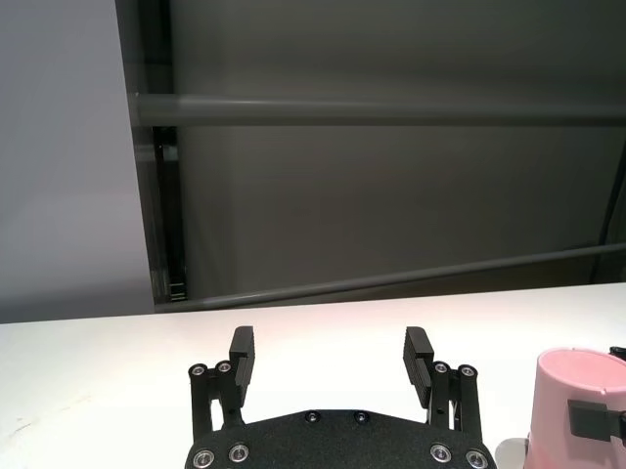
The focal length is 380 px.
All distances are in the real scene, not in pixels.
point (583,90) to point (526,269) dist - 54.4 centimeters
camera depth of point (526,269) - 121.1 centimeters
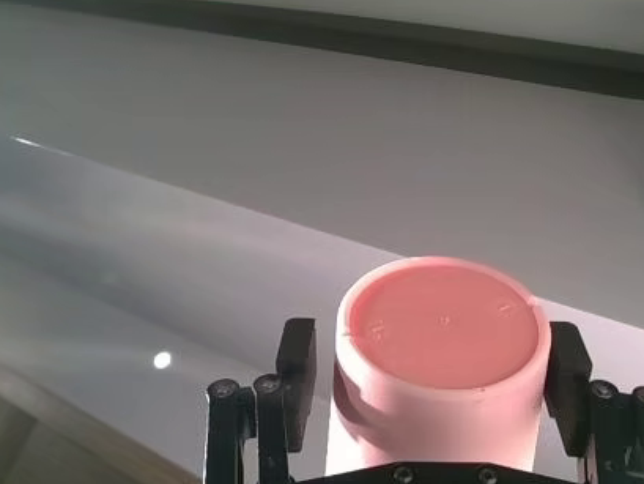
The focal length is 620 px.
point (484,111) to point (232,364) dist - 76.6 centimeters
camera depth of point (229,134) - 96.4 centimeters
